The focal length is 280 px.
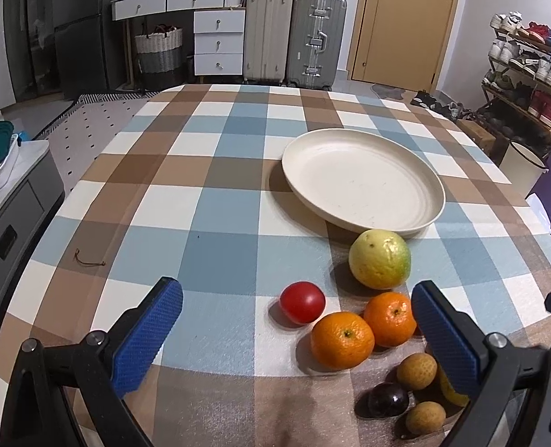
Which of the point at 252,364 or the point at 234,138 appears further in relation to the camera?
the point at 234,138

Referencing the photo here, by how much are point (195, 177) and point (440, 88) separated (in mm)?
2997

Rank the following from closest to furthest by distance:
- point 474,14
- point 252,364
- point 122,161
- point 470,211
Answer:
point 252,364, point 470,211, point 122,161, point 474,14

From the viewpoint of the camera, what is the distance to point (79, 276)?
21.0 centimetres

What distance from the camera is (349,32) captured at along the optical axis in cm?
197.7

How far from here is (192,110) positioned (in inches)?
18.31

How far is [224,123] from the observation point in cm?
43.0

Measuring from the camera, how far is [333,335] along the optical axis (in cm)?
16.5

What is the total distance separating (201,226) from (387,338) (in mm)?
197

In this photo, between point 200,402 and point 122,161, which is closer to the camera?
point 200,402

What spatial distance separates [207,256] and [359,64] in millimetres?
2636

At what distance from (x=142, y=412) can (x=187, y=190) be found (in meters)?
0.24

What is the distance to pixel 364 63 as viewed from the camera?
2.19 m

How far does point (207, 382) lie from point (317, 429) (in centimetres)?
8.1

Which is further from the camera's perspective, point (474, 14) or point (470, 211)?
point (474, 14)

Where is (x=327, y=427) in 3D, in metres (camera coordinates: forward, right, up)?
(0.145, 0.031, -0.139)

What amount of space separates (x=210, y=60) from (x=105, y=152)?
5.805ft

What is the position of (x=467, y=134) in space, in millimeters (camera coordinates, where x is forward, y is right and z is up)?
(1343, 1199, 540)

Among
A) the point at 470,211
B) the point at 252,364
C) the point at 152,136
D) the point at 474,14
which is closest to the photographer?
the point at 252,364

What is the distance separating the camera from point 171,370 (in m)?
0.17

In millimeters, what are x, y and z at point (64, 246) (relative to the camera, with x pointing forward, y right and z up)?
(230, -226, -30)

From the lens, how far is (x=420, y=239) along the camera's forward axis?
0.27 m

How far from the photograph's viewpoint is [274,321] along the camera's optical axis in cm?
20.3
